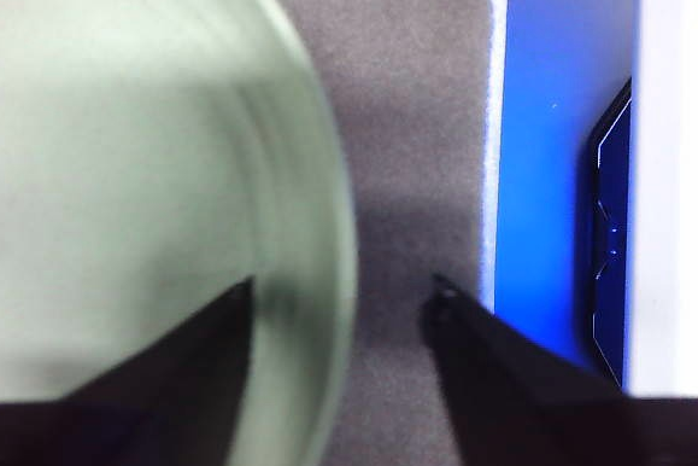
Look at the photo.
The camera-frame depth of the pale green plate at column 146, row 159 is 14 centimeters.
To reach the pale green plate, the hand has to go left.
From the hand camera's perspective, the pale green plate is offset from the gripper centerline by 3 centimeters up.
